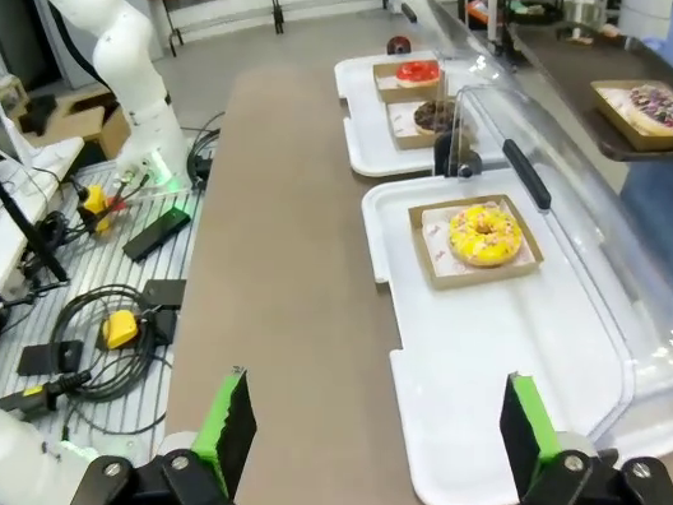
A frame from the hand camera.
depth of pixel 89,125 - 96.9 inches
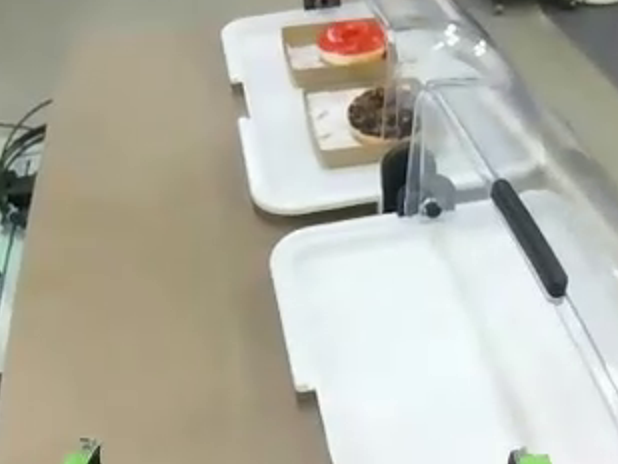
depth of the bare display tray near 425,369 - 22.6 inches
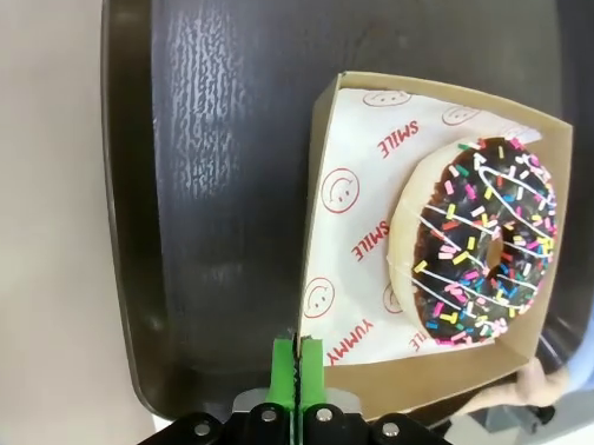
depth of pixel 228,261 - 16.9 inches
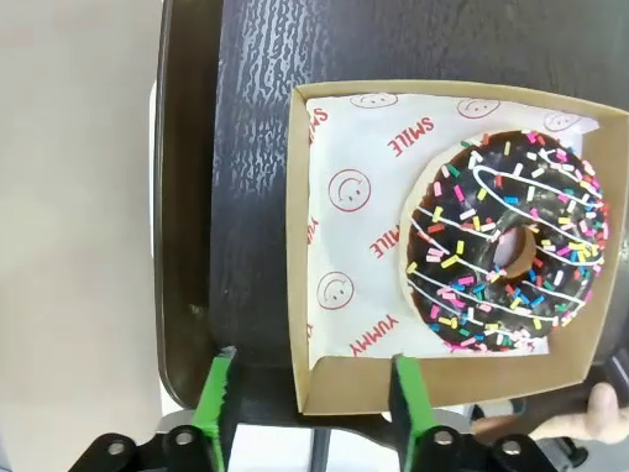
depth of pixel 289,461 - 18.9 inches
